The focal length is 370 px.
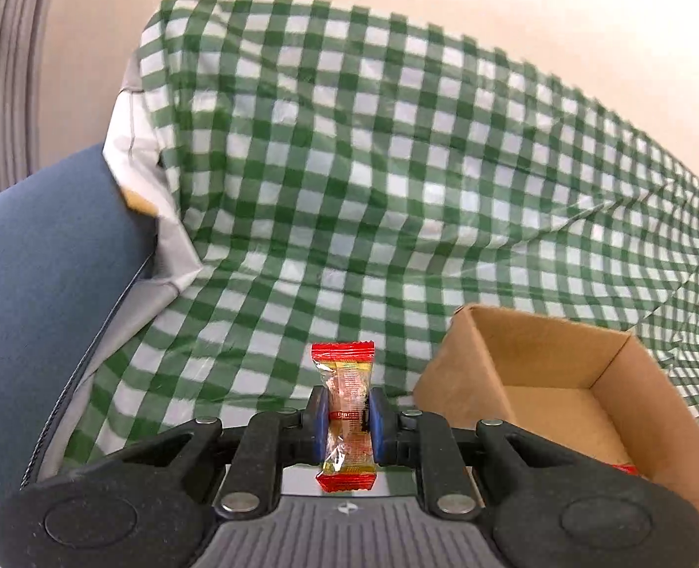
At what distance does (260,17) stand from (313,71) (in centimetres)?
13.0

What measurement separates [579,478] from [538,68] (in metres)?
0.702

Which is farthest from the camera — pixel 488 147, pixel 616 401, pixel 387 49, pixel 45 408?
pixel 488 147

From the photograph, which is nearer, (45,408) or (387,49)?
(45,408)

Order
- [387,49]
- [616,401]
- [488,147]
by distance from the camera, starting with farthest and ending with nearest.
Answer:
[488,147], [387,49], [616,401]

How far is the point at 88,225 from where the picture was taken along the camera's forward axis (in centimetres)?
29.4

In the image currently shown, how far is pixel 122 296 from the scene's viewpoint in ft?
1.218

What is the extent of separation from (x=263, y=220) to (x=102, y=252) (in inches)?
9.90

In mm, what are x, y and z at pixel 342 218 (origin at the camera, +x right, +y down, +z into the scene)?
(-10, -95, 525)

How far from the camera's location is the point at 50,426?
21.3 centimetres

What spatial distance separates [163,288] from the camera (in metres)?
0.371

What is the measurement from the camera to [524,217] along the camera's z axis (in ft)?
1.869

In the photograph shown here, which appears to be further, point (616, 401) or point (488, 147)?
point (488, 147)

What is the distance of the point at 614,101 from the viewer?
62.8cm

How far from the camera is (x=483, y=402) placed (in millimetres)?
255

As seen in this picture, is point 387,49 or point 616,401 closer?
point 616,401

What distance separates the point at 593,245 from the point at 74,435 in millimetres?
820

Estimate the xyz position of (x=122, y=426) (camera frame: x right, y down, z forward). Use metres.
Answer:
(-0.209, 0.126, 0.270)

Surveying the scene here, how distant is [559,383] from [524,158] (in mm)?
367

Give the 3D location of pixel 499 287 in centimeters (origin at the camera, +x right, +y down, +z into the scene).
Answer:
(24.8, 0.3, 57.3)

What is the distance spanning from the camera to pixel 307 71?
18.60 inches

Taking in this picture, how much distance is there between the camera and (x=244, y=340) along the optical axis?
399 mm

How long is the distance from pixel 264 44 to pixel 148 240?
1.079 ft
